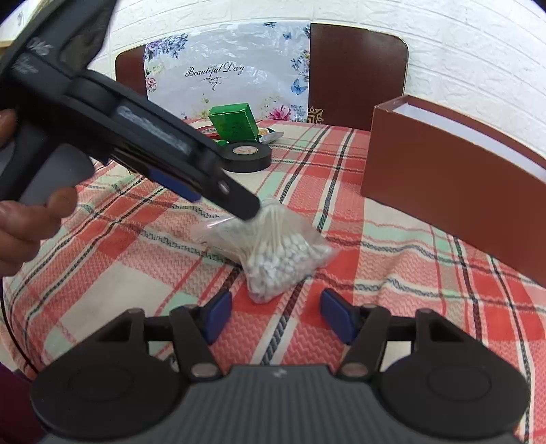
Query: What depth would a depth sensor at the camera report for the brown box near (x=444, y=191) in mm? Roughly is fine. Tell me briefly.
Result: Roughly 208 millimeters from the viewpoint.
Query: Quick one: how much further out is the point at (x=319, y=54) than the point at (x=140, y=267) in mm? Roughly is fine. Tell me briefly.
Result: Just about 248 millimeters.
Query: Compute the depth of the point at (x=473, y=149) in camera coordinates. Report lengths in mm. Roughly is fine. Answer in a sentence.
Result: The depth is 164 millimeters.
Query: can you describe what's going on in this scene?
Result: a crumpled white thing sits on a plaid cover, with a brown box to the right and a few smaller items behind it. a hand is holding a black device on the left, and black gripper parts show along the bottom. at the back there's a pillow with writing and flowers against a brown headboard.
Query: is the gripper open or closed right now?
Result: it looks open
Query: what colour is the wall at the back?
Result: the wall at the back is white.
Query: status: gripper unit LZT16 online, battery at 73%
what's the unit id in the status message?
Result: LZT16
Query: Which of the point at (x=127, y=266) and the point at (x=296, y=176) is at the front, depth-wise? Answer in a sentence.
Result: The point at (x=127, y=266) is closer.
